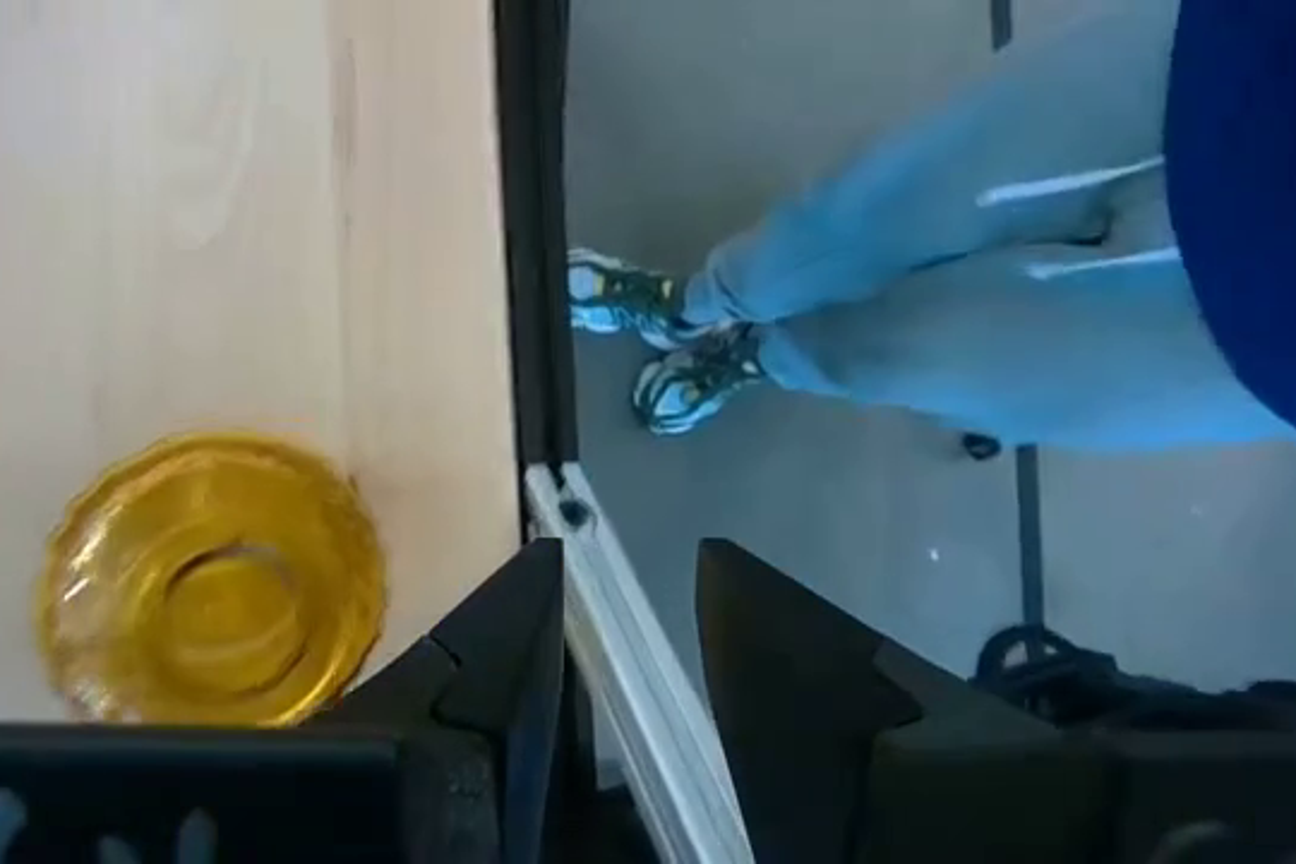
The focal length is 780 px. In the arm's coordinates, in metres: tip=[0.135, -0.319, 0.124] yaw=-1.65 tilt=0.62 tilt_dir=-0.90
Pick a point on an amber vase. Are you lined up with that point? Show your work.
Amber vase: at (219, 579)
Going straight down, the gripper lands at: (392, 527)
Gap right in the image ≈ -0.051 m
Gap up in the image ≈ -0.003 m
Image right, in the arm's axes = (cos(yaw), sin(yaw)) = (cos(-1.65), sin(-1.65)) = (-0.079, -0.997)
Image up, in the arm's axes = (-sin(yaw), cos(yaw)) = (0.997, -0.079)
Move = gap right × image right + gap up × image up = -0.051 × (-0.079, -0.997) + (-0.003) × (0.997, -0.079) = (0.001, 0.051) m
New position = tip + move = (0.135, -0.319) + (0.001, 0.051) = (0.136, -0.268) m
Distance to move = √(0.001² + 0.051²) = 0.051 m
Lined up (within 0.02 m)? 0.051 ≥ 0.02, so no
